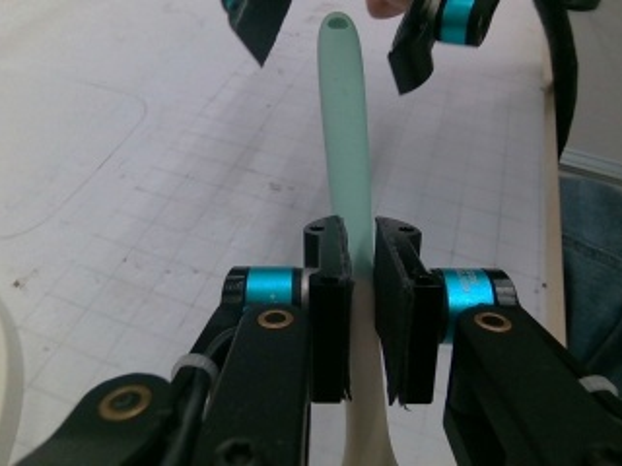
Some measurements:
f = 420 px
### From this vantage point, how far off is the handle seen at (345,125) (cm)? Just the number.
11.9

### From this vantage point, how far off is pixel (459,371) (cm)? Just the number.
6.8

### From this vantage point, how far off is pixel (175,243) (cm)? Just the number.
23.4

